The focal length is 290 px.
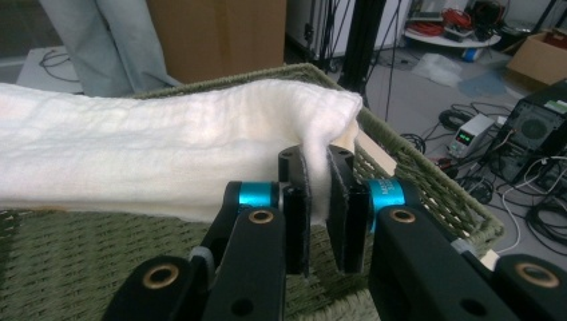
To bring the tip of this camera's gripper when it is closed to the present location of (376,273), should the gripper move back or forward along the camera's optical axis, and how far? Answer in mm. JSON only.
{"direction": "back", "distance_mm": 41}

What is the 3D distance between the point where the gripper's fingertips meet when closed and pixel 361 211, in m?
0.04

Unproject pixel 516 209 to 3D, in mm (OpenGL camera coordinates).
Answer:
(985, -208, -1215)

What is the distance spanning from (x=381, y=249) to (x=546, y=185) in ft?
5.41

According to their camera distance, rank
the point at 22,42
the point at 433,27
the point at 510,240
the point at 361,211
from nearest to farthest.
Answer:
the point at 361,211 → the point at 510,240 → the point at 22,42 → the point at 433,27

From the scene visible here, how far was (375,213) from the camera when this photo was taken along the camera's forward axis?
7.8cm

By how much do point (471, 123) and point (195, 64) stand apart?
149.5cm

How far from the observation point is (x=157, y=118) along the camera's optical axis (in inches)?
6.92

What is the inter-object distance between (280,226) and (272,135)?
9.9 centimetres

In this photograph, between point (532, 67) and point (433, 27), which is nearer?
point (532, 67)

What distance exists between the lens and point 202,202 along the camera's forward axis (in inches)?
6.08

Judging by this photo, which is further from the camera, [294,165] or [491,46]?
[491,46]

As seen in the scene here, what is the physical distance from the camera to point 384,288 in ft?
0.22

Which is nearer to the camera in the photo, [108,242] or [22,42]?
[108,242]

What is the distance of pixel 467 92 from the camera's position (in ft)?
6.50

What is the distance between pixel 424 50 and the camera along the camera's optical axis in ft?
8.00

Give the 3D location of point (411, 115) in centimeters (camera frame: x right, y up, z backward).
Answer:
(77.3, 26.8, -175.1)

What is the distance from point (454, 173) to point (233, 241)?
151.2 cm

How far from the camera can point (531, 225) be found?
1.16 meters

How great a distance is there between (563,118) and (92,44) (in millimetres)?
1858

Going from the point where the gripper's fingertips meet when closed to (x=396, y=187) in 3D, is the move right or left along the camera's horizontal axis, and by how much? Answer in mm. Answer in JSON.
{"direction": "right", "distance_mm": 23}

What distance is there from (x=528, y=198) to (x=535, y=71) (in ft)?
3.88

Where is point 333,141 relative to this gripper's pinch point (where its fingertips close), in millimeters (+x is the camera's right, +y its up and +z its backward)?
(14, 15, -22)

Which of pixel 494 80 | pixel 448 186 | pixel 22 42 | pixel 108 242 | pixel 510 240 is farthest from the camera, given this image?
pixel 494 80

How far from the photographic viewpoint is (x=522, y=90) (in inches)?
80.37

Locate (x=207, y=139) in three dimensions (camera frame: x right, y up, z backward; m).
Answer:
(-0.043, 0.012, -0.166)

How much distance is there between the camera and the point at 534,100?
1163mm
